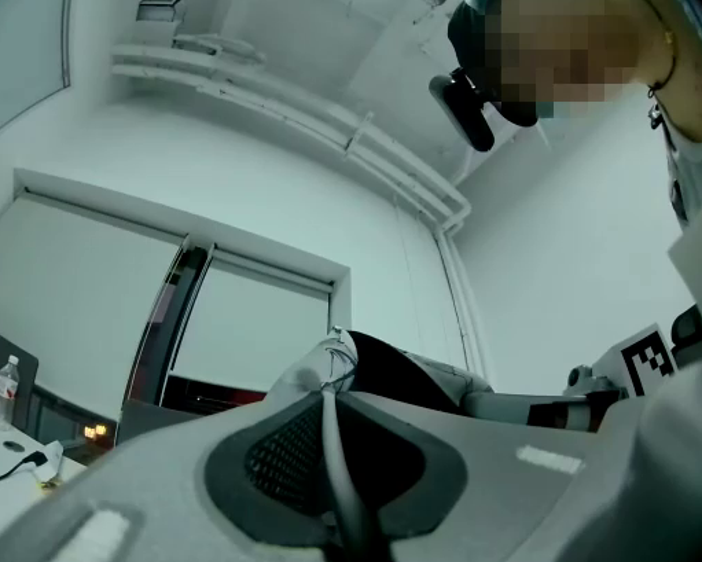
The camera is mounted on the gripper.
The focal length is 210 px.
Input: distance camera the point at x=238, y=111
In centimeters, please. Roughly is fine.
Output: 130 centimeters
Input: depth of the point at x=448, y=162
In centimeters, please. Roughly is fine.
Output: 230 centimeters
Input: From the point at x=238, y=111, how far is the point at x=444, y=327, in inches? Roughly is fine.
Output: 92 inches
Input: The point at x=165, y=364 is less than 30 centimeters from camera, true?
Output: no
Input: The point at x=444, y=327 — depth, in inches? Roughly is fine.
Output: 56 inches
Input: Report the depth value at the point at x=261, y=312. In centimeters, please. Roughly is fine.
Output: 92 centimeters
